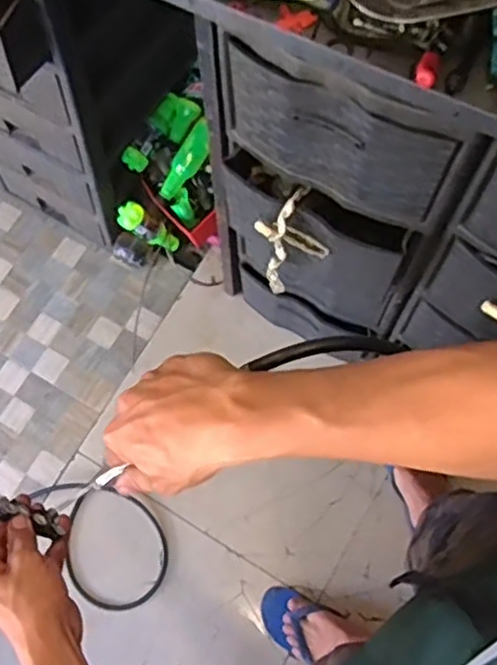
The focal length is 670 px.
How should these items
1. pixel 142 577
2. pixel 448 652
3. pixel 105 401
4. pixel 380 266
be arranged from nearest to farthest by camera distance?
pixel 448 652, pixel 380 266, pixel 142 577, pixel 105 401

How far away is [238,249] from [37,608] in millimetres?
945

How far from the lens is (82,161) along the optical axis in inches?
51.28

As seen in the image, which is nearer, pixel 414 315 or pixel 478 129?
pixel 478 129

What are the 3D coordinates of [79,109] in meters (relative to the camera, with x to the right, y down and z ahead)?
(-0.293, -0.382, 1.161)

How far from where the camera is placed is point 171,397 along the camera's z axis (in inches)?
17.79

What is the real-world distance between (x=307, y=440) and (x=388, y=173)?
0.547 m

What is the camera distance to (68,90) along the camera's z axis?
1.116 m

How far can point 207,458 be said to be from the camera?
0.431 meters

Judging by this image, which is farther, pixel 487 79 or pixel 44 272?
pixel 44 272

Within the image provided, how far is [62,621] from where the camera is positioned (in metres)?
0.507

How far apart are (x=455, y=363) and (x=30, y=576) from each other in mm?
358

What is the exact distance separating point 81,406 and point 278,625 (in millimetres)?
623

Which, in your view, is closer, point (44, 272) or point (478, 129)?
point (478, 129)

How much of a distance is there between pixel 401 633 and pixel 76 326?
1.152m

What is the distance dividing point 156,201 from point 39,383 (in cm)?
48.8

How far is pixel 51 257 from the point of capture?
160.8cm

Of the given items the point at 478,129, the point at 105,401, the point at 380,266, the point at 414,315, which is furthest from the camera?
the point at 105,401

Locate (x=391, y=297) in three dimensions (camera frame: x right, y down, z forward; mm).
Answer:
(236, -56, 1156)

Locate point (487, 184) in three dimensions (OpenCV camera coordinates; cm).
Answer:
(28.1, -17.4, 84.2)

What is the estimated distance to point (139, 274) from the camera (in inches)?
62.23

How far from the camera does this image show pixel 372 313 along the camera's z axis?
125.9cm

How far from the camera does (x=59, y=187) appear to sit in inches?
58.27
